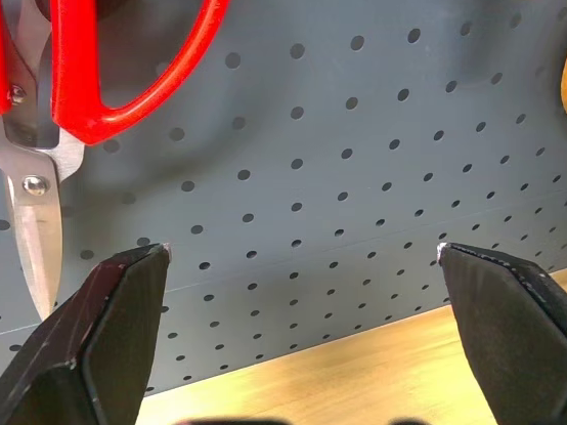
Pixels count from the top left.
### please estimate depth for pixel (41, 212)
About 12.5 cm

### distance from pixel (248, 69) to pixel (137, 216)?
About 7.9 cm

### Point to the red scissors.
(69, 67)

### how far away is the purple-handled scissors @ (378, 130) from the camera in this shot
Can't see any purple-handled scissors

